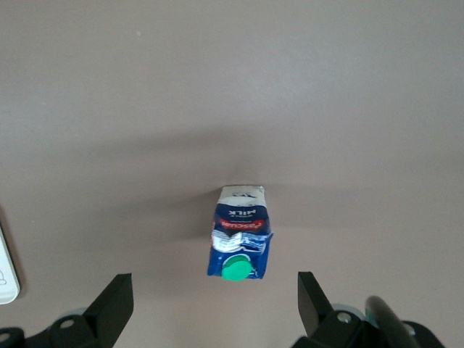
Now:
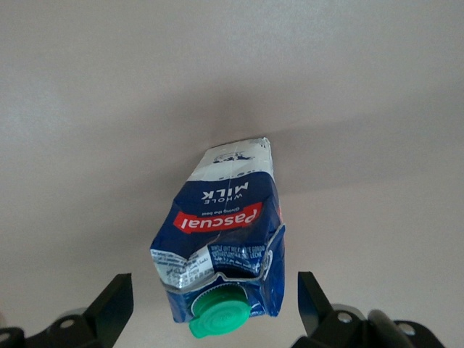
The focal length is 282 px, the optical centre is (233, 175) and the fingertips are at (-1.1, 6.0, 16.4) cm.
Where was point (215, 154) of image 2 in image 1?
[231, 190]
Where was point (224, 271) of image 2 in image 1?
[245, 246]
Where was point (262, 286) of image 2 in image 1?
[260, 257]
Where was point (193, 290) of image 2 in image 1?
[230, 252]
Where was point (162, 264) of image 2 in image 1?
[218, 237]
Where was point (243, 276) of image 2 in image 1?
[253, 249]
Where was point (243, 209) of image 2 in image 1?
[253, 221]
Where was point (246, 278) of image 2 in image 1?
[255, 250]
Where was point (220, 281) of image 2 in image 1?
[242, 251]
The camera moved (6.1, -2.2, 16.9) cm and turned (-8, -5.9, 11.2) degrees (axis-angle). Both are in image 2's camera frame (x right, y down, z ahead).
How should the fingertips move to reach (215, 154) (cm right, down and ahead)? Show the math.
Match in image 1: (231, 190)
Lens distortion: small
Corrected for the turn = (231, 190) rotated by (8, 5.9, -11.2) degrees = (259, 148)
Parallax in x = 259 − 215 = 44 px
Pixels from centre = 259 − 233 = 26 px
Depth = (focal length × move right − pixels from centre × move ahead) ÷ parallax = (282 × 6.1 − 26 × 16.9) ÷ 44 = (1720.2 − 439.4) ÷ 44 = 1280.8 ÷ 44 = 29.1 cm
Right of the camera = (x − centre x) × depth ÷ focal length = (215 − 233) × 29.1 ÷ 282 = -1.9 cm
Down from the camera = (y − centre y) × depth ÷ focal length = (154 − 175) × 29.1 ÷ 282 = -2.2 cm
Offset = (right, down, depth) − fingertips = (-1.9, -2.2, 29.1) − (-1.1, 6.0, 16.4) = (-0.8, -8.2, 12.7) cm
Between the fingers? no
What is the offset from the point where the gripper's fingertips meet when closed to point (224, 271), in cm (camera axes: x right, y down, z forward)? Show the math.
Match in image 1: (245, 246)
Lens distortion: small
Corrected for the turn = (245, 246) rotated by (8, 5.9, -11.2) degrees = (283, 200)
Parallax in y = 200 − 271 = -71 px
Pixels from centre = 200 − 175 = 25 px
Depth = (focal length × move down − pixels from centre × move ahead) ÷ parallax = (282 × (-2.2) − 25 × 16.9) ÷ (-71) = (-620.4 − 422.5) ÷ (-71) = -1042.9 ÷ (-71) = 14.7 cm
Right of the camera = (x − centre x) × depth ÷ focal length = (224 − 233) × 14.7 ÷ 282 = -0.5 cm
Down from the camera = (y − centre y) × depth ÷ focal length = (271 − 175) × 14.7 ÷ 282 = 5.0 cm
Offset = (right, down, depth) − fingertips = (-0.5, 5.0, 14.7) − (-1.1, 6.0, 16.4) = (0.6, -1.0, -1.7) cm
Between the fingers? maybe
